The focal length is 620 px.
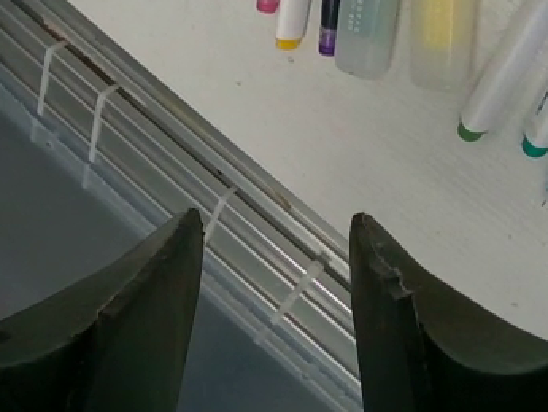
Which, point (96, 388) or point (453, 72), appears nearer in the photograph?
point (96, 388)

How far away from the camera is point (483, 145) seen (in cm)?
25.6

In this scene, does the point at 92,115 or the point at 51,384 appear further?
the point at 92,115

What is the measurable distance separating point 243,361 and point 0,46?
0.280 m

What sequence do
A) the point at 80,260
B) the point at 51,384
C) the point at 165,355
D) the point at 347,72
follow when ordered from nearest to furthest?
1. the point at 51,384
2. the point at 165,355
3. the point at 347,72
4. the point at 80,260

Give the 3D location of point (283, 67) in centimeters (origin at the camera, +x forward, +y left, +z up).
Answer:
(29.5, -0.5, 6.6)

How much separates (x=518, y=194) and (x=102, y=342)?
0.220 metres

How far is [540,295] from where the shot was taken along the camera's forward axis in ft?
0.918

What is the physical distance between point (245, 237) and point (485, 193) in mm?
163

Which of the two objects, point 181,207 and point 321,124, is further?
point 181,207

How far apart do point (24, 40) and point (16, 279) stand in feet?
0.944

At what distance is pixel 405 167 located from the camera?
285mm

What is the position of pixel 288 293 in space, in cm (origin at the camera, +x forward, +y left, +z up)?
(38.9, -0.9, -5.3)

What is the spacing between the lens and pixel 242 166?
0.352m

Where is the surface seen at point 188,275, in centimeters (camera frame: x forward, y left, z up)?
(13.7, 1.8, -1.5)

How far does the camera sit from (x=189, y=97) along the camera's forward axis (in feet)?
1.127

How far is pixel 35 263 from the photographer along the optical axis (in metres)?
0.576

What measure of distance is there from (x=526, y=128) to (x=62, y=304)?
0.636ft

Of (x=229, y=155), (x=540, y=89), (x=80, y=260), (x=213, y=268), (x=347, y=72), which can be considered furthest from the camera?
(x=80, y=260)

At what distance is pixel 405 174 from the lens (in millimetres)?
287

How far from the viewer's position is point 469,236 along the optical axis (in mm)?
285

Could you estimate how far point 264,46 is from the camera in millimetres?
295

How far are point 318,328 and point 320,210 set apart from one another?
9.4 cm
